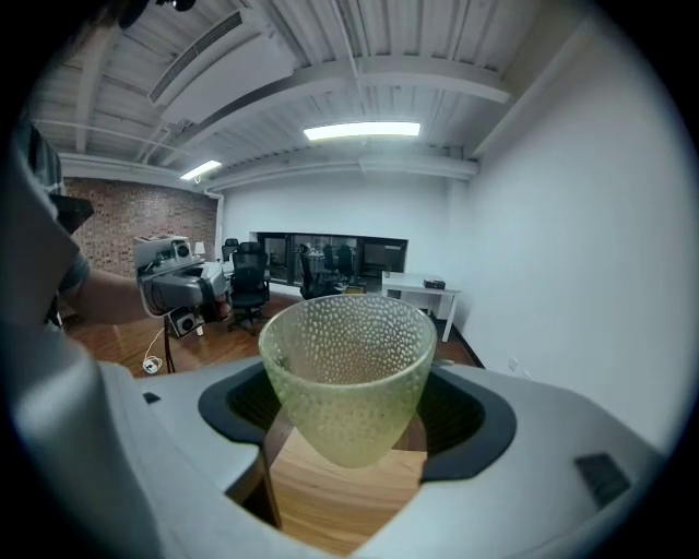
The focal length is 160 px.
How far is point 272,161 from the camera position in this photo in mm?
2751

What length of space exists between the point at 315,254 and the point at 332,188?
134.1 centimetres

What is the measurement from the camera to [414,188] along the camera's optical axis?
95.89 inches

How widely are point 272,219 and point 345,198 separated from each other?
5.405 feet

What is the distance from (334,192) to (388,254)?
4.963 ft

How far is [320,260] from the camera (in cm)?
334.8

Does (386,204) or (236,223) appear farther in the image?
(236,223)

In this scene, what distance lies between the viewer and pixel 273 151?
2.522 meters

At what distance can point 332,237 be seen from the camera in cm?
316.0

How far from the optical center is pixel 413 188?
2440 millimetres

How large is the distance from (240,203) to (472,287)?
4.821 metres

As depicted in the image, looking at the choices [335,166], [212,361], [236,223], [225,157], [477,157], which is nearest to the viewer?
[212,361]

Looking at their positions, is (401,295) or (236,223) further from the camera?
(236,223)

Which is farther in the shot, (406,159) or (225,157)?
(225,157)

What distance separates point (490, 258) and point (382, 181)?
2017 millimetres

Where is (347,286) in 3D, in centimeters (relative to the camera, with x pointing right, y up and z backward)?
(-1.9, -22.2, -330.5)

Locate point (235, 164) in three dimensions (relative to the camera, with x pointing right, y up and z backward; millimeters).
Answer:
(-2530, 2486, -2862)

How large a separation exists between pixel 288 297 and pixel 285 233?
1.365 m

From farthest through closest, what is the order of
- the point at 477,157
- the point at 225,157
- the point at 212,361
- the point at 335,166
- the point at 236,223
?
the point at 236,223, the point at 225,157, the point at 335,166, the point at 477,157, the point at 212,361

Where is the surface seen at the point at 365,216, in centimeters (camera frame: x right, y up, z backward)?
(28.6, 101.9, -277.2)

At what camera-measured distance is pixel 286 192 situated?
3.038 metres

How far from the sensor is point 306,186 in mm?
2915

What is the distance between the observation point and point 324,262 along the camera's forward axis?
333.4cm
